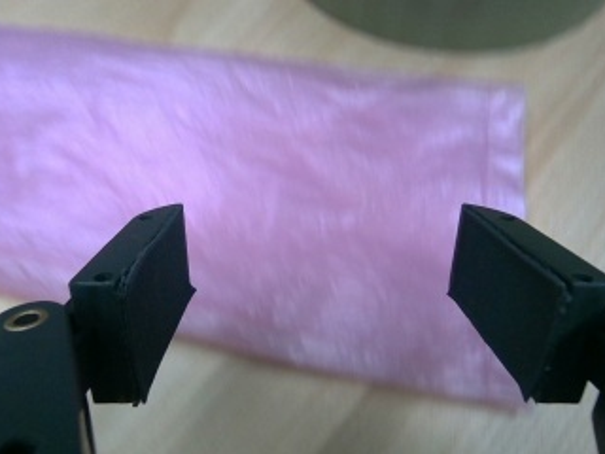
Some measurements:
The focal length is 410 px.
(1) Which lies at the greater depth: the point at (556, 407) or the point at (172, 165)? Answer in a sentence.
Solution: It would be the point at (172, 165).
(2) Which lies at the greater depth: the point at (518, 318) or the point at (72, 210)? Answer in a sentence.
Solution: It would be the point at (72, 210).
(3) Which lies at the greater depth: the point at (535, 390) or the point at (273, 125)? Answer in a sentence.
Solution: It would be the point at (273, 125).
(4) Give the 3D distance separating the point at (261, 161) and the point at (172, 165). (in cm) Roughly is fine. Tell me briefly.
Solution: Best guess: 3 cm.
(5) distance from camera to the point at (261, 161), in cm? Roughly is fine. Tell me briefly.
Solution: Maybe 15 cm.
